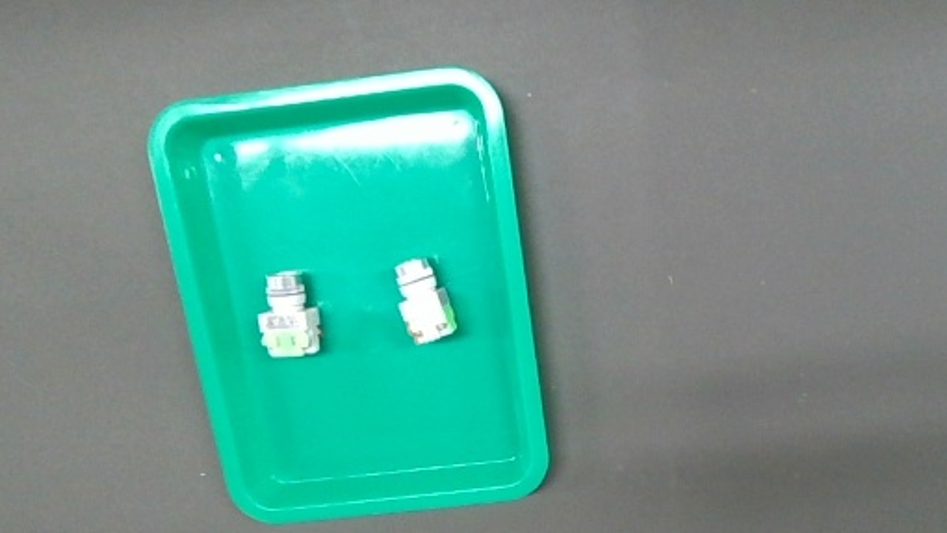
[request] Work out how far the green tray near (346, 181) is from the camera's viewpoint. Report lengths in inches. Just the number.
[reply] 22
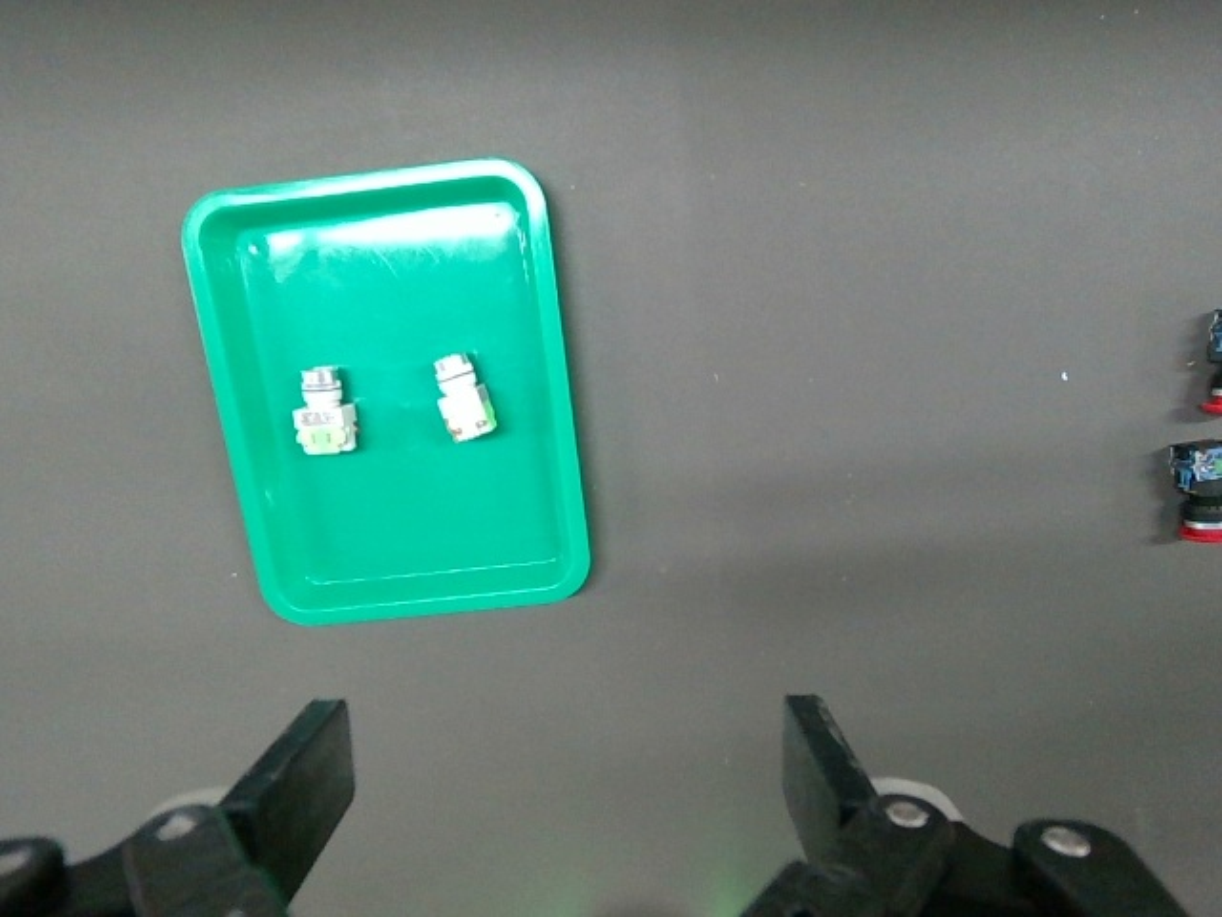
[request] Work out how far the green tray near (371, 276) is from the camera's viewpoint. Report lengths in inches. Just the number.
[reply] 22
